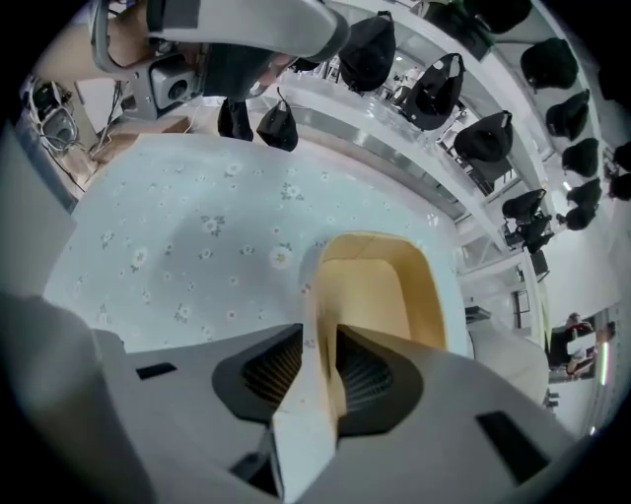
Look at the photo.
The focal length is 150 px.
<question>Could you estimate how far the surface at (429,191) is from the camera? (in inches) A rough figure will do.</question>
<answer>That's 43 in.</answer>
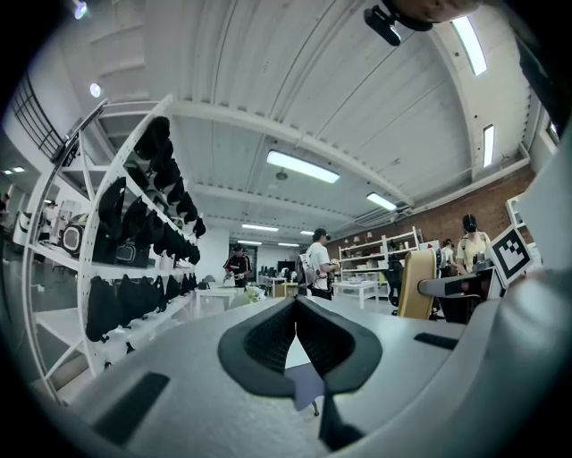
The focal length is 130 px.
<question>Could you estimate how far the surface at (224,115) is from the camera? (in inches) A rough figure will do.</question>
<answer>That's 47 in.</answer>
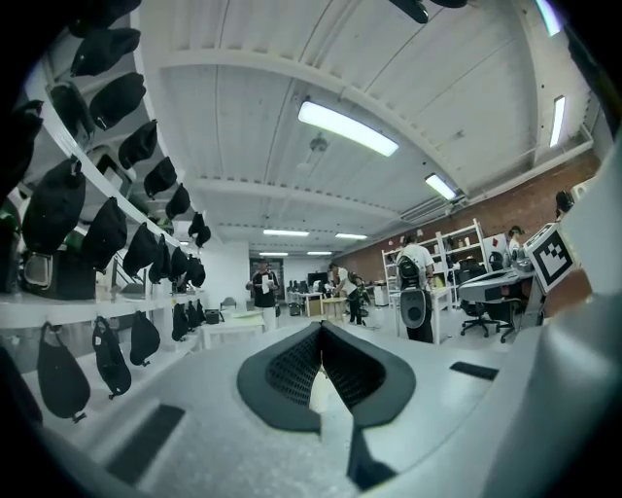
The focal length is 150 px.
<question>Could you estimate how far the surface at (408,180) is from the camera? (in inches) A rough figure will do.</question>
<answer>That's 97 in.</answer>
